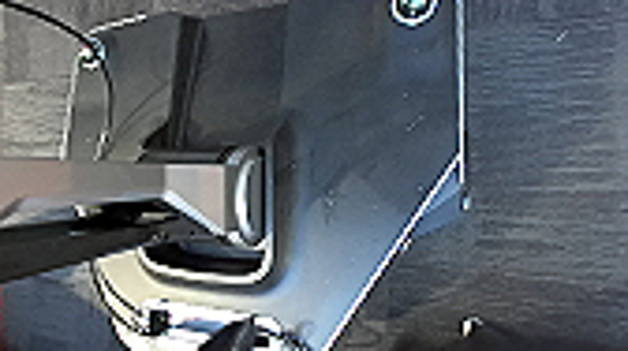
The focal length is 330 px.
Is the spot at pixel (102, 140) or is the spot at pixel (442, 61) the farther one from the camera?
(A) the spot at pixel (442, 61)
(B) the spot at pixel (102, 140)
-> B
How far into the scene is the spot at pixel (439, 266), counting from the camera?
(A) 109 cm
(B) 184 cm
(C) 64 cm
-> C
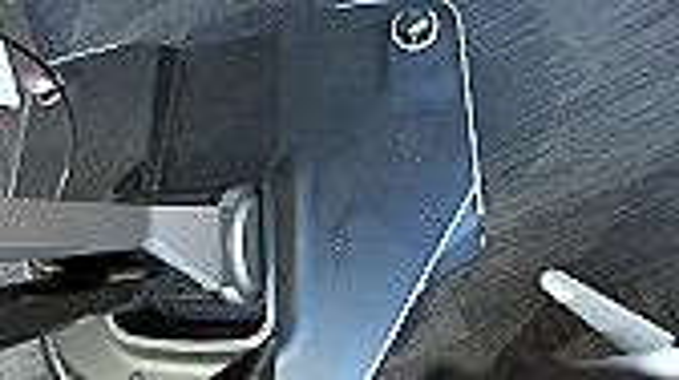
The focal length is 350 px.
Is the spot at pixel (30, 22) or is the spot at pixel (398, 143) the farther one from the camera?
(A) the spot at pixel (398, 143)
(B) the spot at pixel (30, 22)
-> B
How far into the scene is the spot at pixel (596, 353), counting from the camera?
(A) 103 cm
(B) 183 cm
(C) 33 cm
(D) 58 cm
-> D
